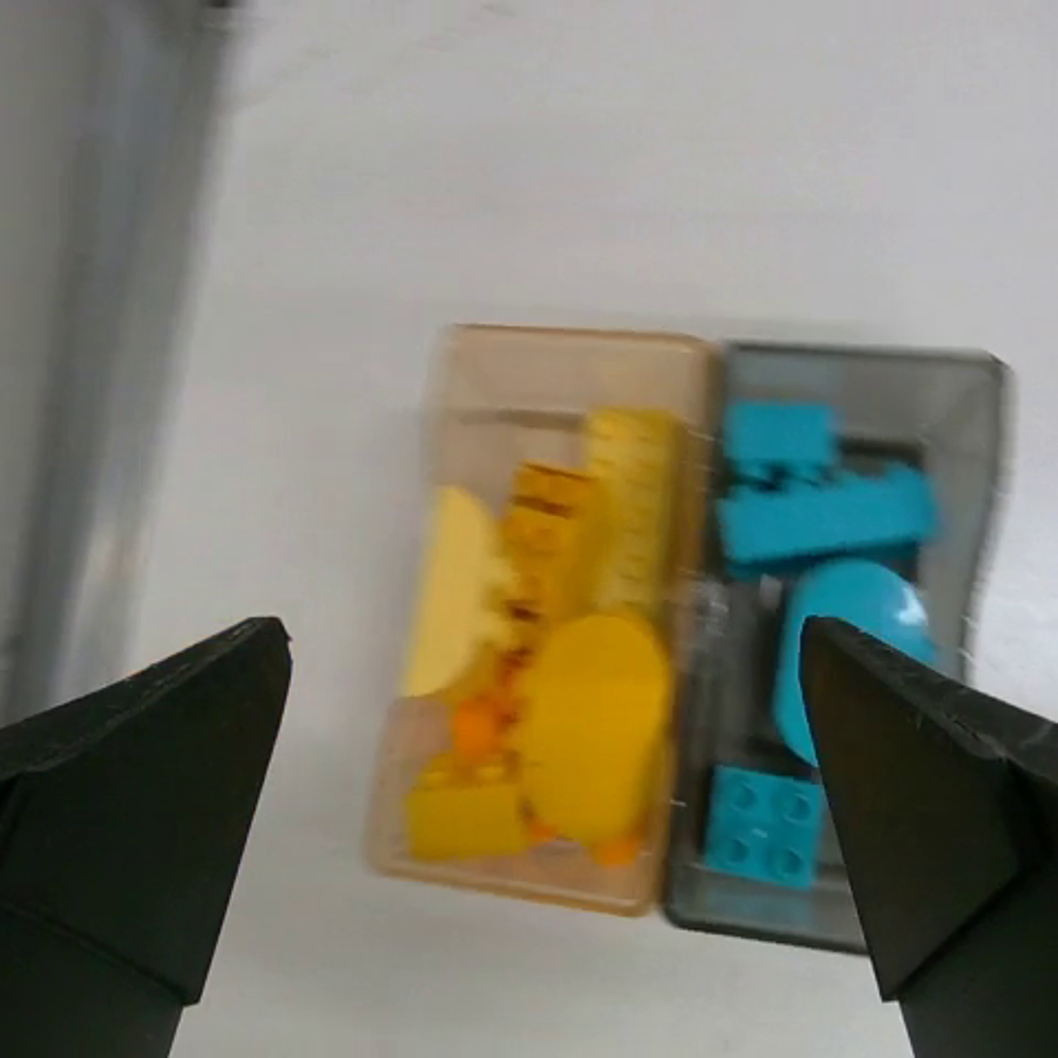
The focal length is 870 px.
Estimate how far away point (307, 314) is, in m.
0.34
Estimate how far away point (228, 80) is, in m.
0.38
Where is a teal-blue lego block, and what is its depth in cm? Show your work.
Position in the image: (768, 816)
Opposite edges: (708, 816), (818, 838)
Apparent size = sqrt((818 - 708)^2 + (838 - 816)^2) = 112 px
Real size ≈ 3.4 cm
Distance from the camera = focal length * real size / apparent size = 870 * 3.4 / 112 = 26.4 cm
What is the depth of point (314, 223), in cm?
35.3
